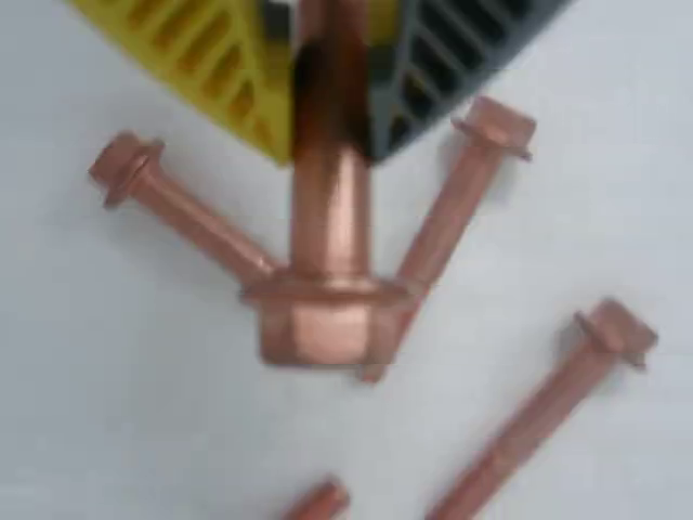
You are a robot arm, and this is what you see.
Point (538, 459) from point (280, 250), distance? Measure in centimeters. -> They're about 15.3 centimeters apart.
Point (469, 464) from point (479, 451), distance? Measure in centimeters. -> They're about 0.7 centimeters apart.
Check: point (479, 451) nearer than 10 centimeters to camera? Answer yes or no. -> no
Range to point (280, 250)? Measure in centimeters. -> Point (280, 250) sits about 23.5 centimeters away.
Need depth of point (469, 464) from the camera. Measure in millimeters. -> 228 millimeters from the camera.
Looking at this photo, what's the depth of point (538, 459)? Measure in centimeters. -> I'd estimate 22.6 centimeters.
